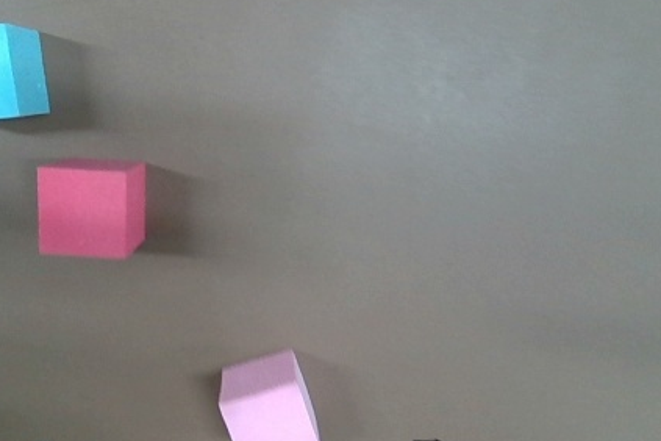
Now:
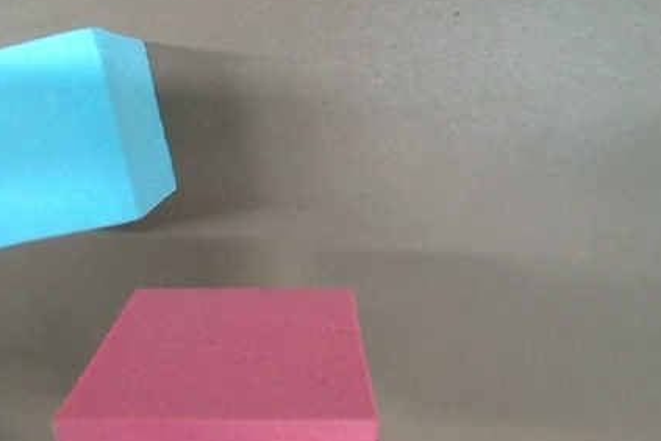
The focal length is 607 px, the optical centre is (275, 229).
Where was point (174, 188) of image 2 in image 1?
[48, 110]
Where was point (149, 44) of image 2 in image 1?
[41, 33]
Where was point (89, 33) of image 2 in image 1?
[3, 26]
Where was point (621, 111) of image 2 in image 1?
[285, 100]
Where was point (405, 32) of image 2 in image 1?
[177, 45]
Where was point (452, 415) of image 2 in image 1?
[192, 257]
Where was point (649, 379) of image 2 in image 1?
[298, 247]
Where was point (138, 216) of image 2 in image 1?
[20, 115]
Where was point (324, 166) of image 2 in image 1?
[130, 110]
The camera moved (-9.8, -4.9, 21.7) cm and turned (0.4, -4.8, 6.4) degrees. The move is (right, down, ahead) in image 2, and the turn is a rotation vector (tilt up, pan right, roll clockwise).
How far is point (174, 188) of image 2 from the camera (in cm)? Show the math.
In image 1: (48, 110)
Lens distortion: small
Without the rotation = (48, 110) rotated by (-0.4, 4.8, -6.4) degrees = (93, 140)
Disparity in x = 93 − 174 = -81 px
Pixels from centre = 93 − 275 = -182 px
Depth = (focal length × move right − pixels from centre × move ahead) ÷ disparity = (607 × (-9.8) − (-182) × 21.7) ÷ (-81) = (-5948.6 − (-3949.4)) ÷ (-81) = -1999.2 ÷ (-81) = 24.7 cm
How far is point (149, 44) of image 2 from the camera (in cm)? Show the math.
In image 1: (41, 33)
Lens distortion: small
Without the rotation = (41, 33) rotated by (-0.4, 4.8, -6.4) degrees = (79, 67)
Disparity in x = 79 − 149 = -70 px
Pixels from centre = 79 − 275 = -196 px
Depth = (focal length × move right − pixels from centre × move ahead) ÷ disparity = (607 × (-9.8) − (-196) × 21.7) ÷ (-70) = (-5948.6 − (-4253.2)) ÷ (-70) = -1695.4 ÷ (-70) = 24.2 cm
